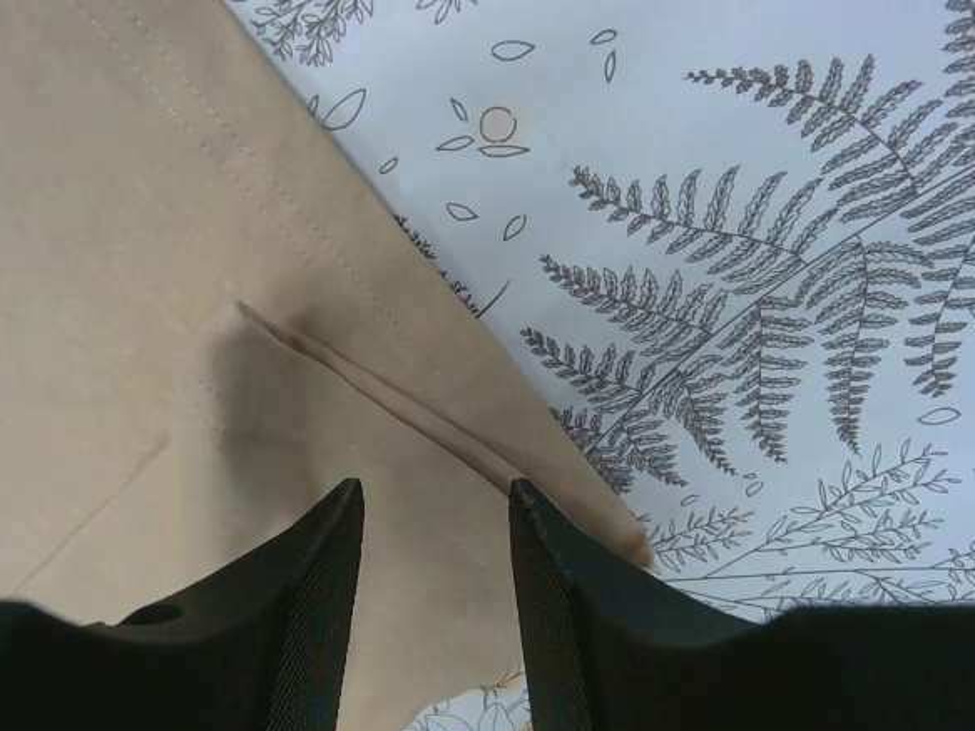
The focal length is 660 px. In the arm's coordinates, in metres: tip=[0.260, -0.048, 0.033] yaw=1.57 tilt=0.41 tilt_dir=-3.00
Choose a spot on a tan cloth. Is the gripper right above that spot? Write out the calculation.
Tan cloth: at (117, 176)
Going straight down, the gripper lands at: (441, 441)
Error right in the image ≈ -0.072 m
Error up in the image ≈ 0.065 m
Image right, in the arm's axes = (cos(yaw), sin(yaw)) = (cos(1.57), sin(1.57)) = (0.001, 1.000)
Image up, in the arm's axes = (-sin(yaw), cos(yaw)) = (-1.000, 0.001)
Move = error right · image right + error up · image up = -0.072 · (0.001, 1.000) + 0.065 · (-1.000, 0.001) = (-0.065, -0.072) m
Target = tip + move = (0.260, -0.048) + (-0.065, -0.072) = (0.195, -0.120) m
Distance to move = √((-0.065)² + (-0.072)²) = 0.097 m
Lined up (within 0.02 m)? 0.097 ≥ 0.02, so no
